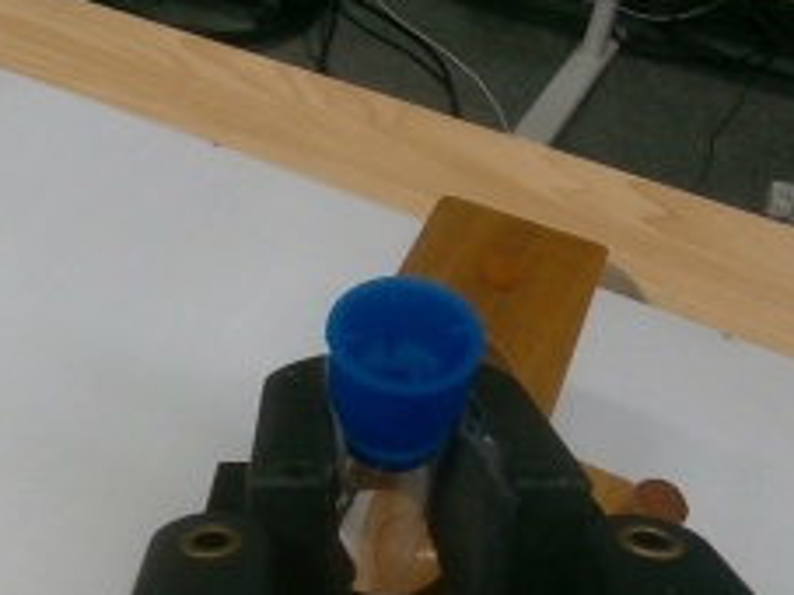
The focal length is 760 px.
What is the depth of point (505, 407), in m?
0.082
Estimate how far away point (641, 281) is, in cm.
29.2
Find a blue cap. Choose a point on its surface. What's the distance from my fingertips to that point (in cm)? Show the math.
Where the fingertips would meet: pixel (369, 428), depth: about 11.2 cm
Blue cap: pixel (407, 341), depth: about 7.3 cm
Forward = object depth - fingertip depth = 7.3 - 11.2 = -3.9 cm
Right of the fingertips: about 0.1 cm
Down from the fingertips: about -1.1 cm
Straight-line distance = sqrt(forward^2 + right^2 + down^2) = sqrt((-3.9)^2 + 0.1^2 + (-1.1)^2) = 4.1 cm
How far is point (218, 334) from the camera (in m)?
0.244
